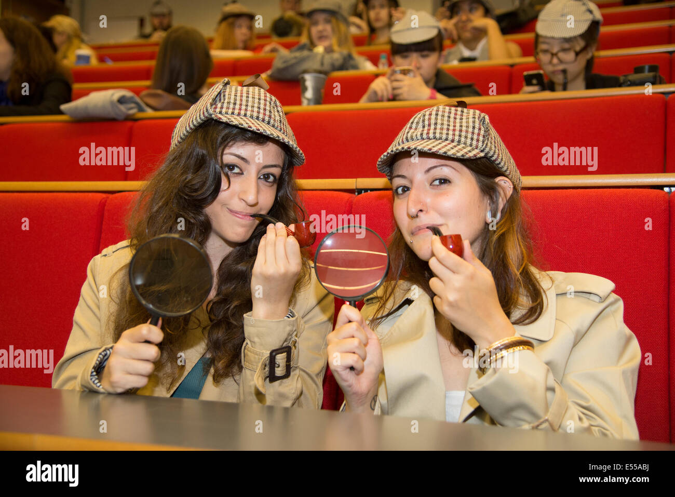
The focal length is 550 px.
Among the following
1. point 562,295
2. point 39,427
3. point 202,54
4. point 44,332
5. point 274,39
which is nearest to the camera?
point 39,427

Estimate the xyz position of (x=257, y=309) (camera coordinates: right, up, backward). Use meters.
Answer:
(-0.17, -0.13, -1.20)

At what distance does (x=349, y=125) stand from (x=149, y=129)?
2.76 feet

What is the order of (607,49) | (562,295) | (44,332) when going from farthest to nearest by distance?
1. (607,49)
2. (44,332)
3. (562,295)

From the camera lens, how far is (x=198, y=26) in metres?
8.16

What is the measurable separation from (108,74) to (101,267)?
12.7ft

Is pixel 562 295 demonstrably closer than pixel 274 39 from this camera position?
Yes

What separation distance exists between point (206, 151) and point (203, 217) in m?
0.17

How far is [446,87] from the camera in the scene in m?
2.62

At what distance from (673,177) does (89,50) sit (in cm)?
541

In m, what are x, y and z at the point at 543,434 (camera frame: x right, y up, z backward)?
(0.22, -0.20, -0.59)

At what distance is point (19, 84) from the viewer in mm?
2809

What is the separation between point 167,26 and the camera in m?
6.95

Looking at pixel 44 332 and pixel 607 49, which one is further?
pixel 607 49

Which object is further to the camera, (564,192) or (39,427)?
(564,192)

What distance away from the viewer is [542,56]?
2.39 meters

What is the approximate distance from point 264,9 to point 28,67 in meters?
5.97

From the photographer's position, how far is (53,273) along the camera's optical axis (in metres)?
1.67

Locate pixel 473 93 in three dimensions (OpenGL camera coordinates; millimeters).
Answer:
(627, 712, -2547)

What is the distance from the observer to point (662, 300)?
1290 mm

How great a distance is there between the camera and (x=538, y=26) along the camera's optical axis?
2385 mm

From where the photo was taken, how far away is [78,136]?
2.36 metres

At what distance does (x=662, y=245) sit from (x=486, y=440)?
0.98 meters
